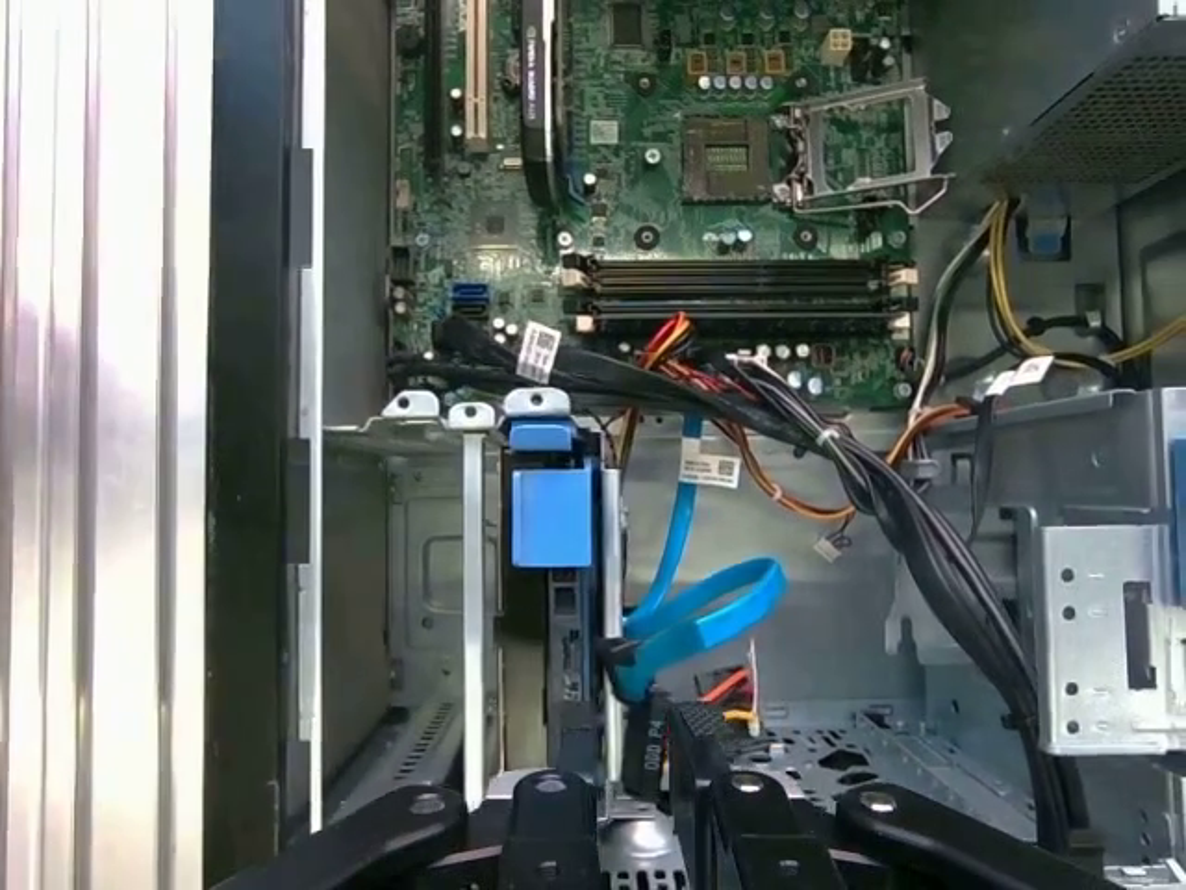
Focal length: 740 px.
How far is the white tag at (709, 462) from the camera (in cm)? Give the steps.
Physical size ≈ 2.5 cm
Edge pixels: (680, 459), (741, 467)
Size in the image = √((741 - 680)² + (467 - 459)²) = 62 px
Distance = focal length · physical size / size in the image = 740 · 2.5 / 62 = 29.8 cm
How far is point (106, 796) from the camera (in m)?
0.351
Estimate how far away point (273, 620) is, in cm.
18.1
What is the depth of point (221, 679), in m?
0.179
